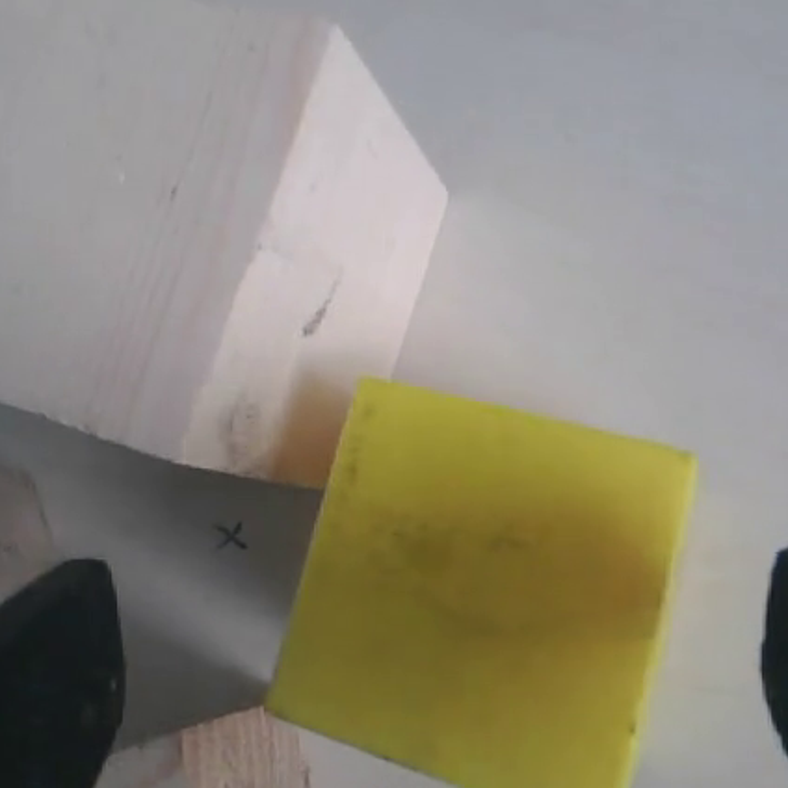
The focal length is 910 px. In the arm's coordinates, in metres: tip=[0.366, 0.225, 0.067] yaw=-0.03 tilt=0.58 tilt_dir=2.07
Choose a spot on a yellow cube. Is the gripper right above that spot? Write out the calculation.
Yellow cube: pixel (474, 638)
Spot straight below the gripper: (491, 601)
Offset right in the picture ≈ -0.003 m
Offset up in the picture ≈ -0.006 m
Picture right, in the arm's axes = (cos(yaw), sin(yaw)) = (cos(-0.03), sin(-0.03)) = (1.000, -0.030)
Picture up, in the arm's axes = (-sin(yaw), cos(yaw)) = (0.030, 1.000)
Move = offset right · picture right + offset up · picture up = -0.003 · (1.000, -0.030) + (-0.006) · (0.030, 1.000) = (-0.003, -0.006) m
New position = tip + move = (0.366, 0.225) + (-0.003, -0.006) = (0.363, 0.219) m
Length of the move = √((-0.003)² + (-0.006)²) = 0.007 m
Lined up (within 0.02 m)? 0.007 < 0.02, so yes
